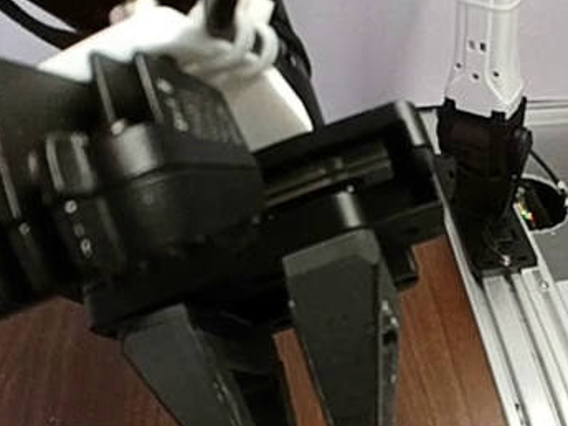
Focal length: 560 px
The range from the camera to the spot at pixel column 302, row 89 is 15 cm.
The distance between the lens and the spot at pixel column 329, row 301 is 11 cm.
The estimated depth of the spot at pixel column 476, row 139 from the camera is 48 cm.
